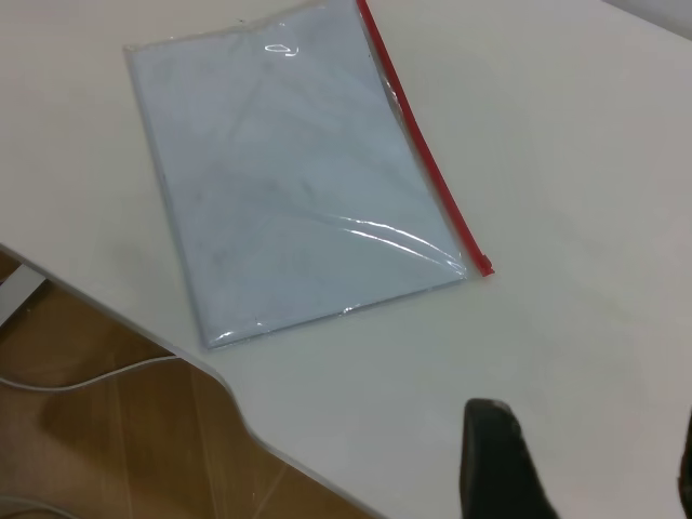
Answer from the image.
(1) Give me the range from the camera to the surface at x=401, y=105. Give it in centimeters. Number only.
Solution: 62.3
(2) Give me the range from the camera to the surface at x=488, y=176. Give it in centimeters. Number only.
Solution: 59.5
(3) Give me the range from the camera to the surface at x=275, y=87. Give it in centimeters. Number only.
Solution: 62.4
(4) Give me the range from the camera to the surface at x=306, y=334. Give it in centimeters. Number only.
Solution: 50.7
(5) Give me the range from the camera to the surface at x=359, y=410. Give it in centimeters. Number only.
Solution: 48.2
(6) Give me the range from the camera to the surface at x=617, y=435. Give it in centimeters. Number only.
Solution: 48.7
